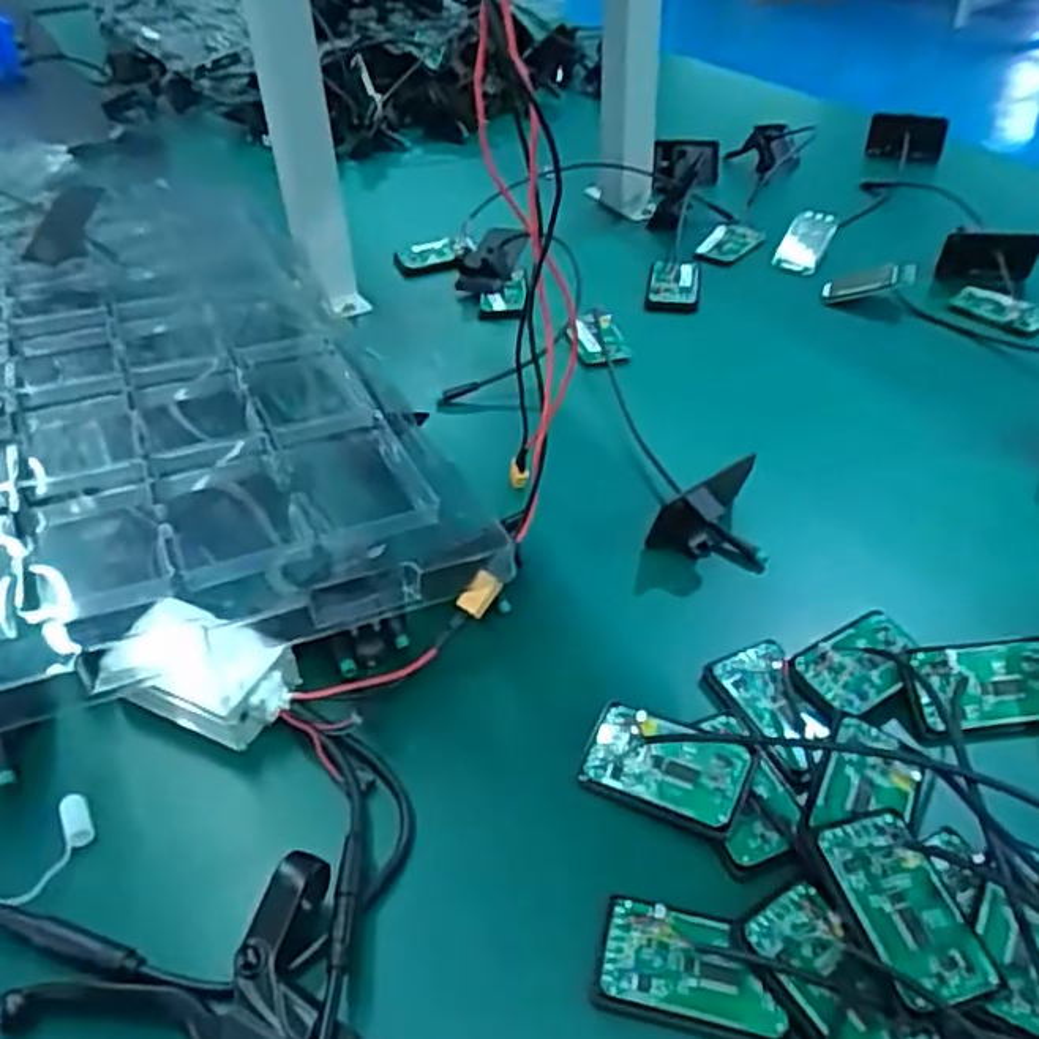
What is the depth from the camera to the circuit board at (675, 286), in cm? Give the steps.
Opposite edges: (646, 286), (700, 286)
Actual span across the view ≈ 4.9 cm
Span in pixels = 700 - 646 = 54 px
Focal length ≈ 920 px
Distance from the camera = focal length · actual span / span in pixels = 920 · 4.9 / 54 = 83.5 cm
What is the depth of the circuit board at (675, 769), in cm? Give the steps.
Opposite edges: (591, 735), (743, 795)
Actual span across the view ≈ 7.9 cm
Span in pixels = √((743 - 591)² + (795 - 735)²) = 163 px
Distance from the camera = focal length · actual span / span in pixels = 920 · 7.9 / 163 = 44.6 cm
